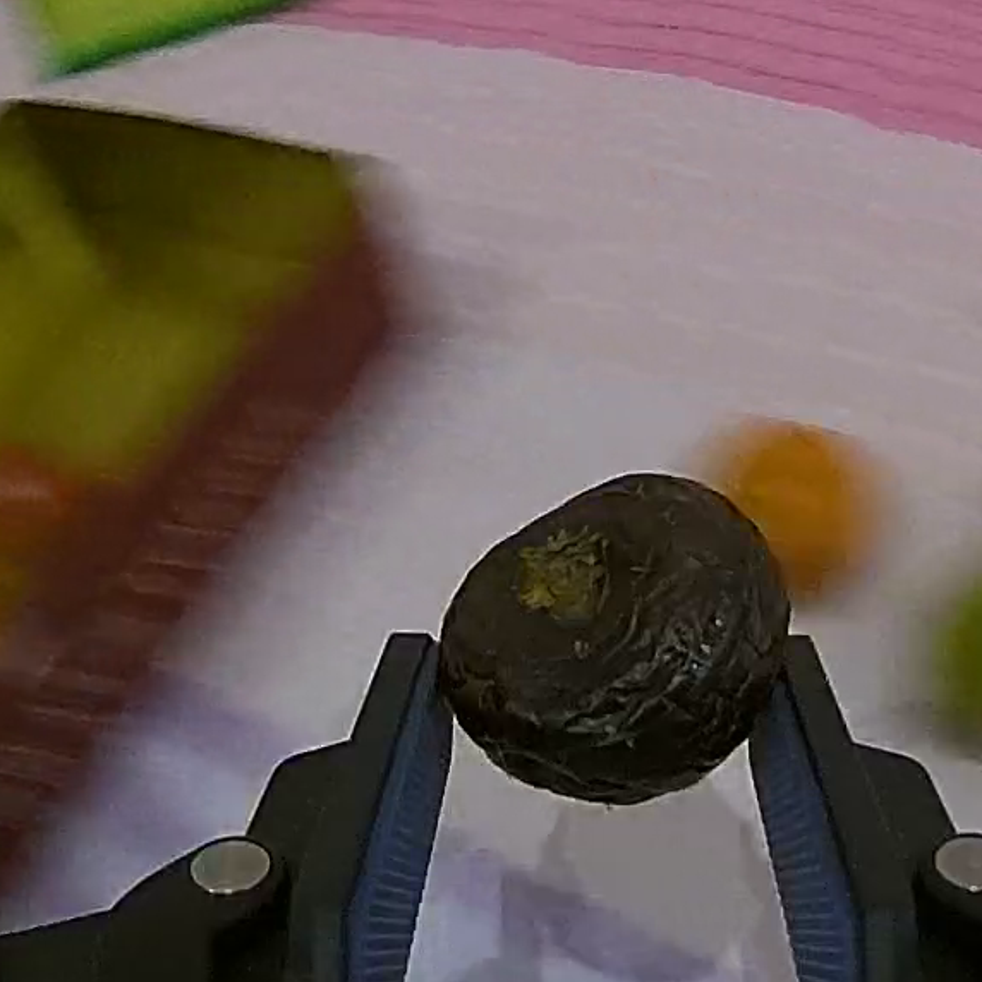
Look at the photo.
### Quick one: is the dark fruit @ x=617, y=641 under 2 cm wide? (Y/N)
N

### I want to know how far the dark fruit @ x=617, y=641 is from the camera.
Depth: 10.4 cm.

